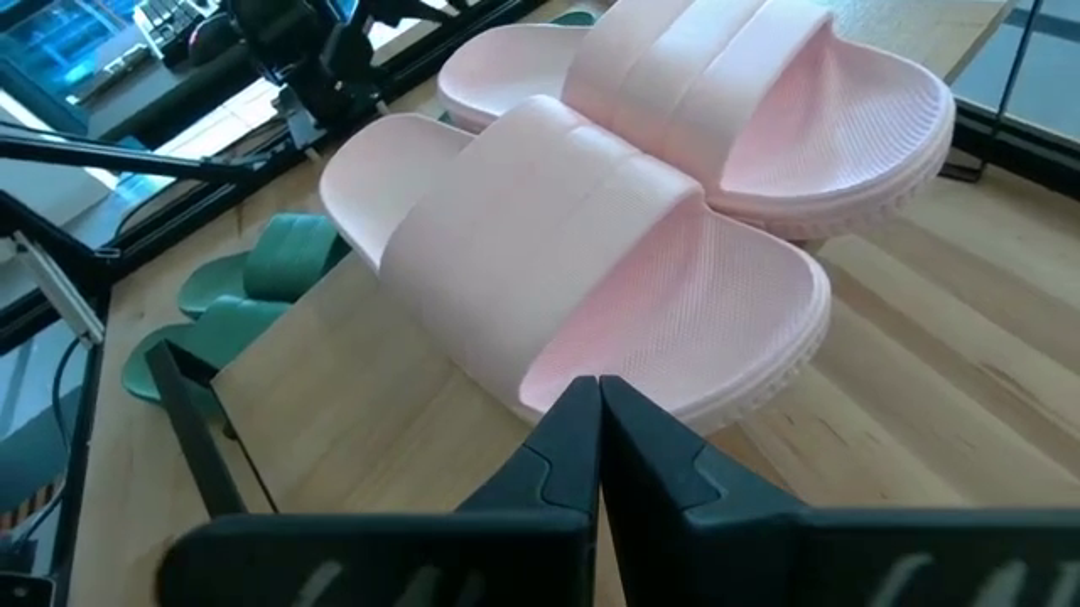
- width of the ribbed strap at (552, 196): 88 mm
